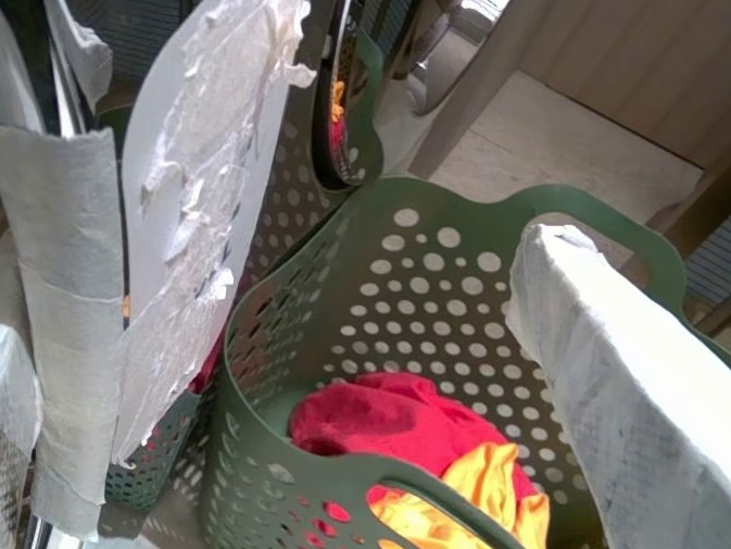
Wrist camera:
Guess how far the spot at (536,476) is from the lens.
24.7 inches
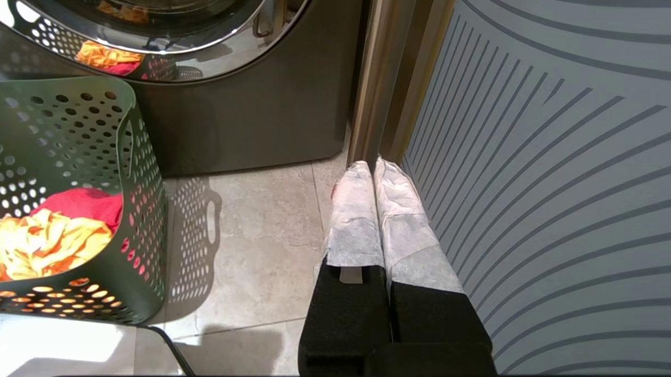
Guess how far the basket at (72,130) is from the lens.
27.8 inches
